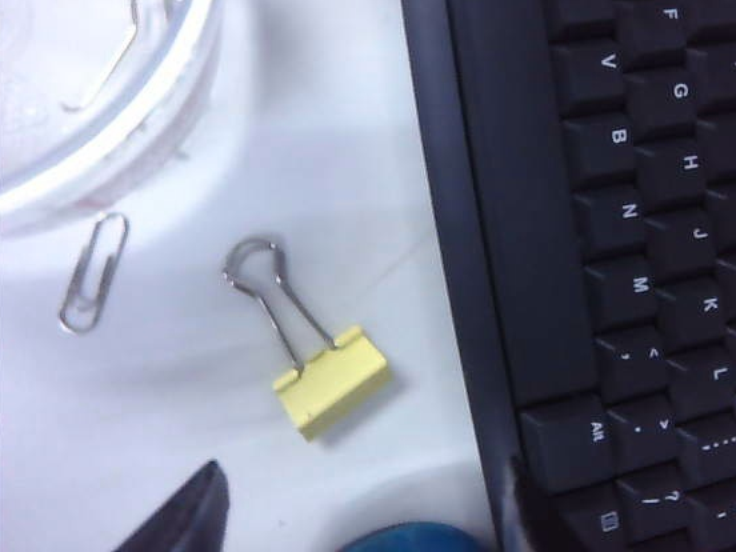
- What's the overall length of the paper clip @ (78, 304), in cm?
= 2.9
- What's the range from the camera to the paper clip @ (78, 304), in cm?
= 13.8
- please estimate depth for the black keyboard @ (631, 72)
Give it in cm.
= 15.8
